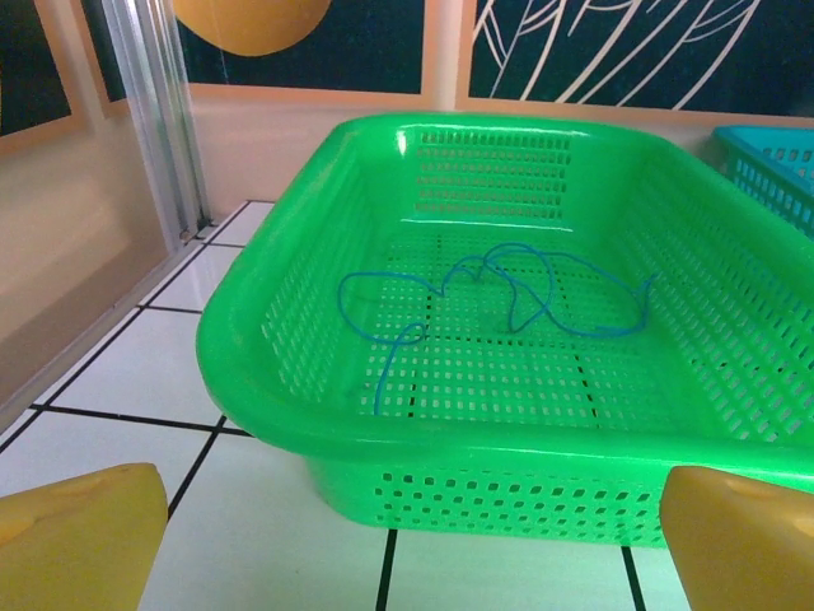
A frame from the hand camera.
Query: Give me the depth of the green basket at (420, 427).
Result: About 0.140 metres.
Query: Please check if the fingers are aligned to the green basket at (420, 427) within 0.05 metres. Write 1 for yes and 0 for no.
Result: 1
